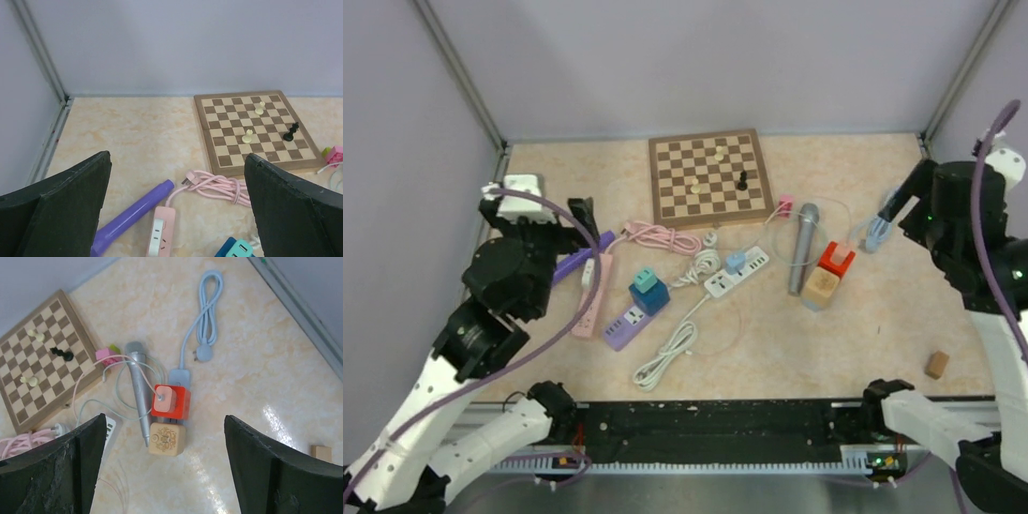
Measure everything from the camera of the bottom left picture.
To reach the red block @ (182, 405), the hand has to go right.
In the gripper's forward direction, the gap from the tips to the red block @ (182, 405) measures 16.6 cm.
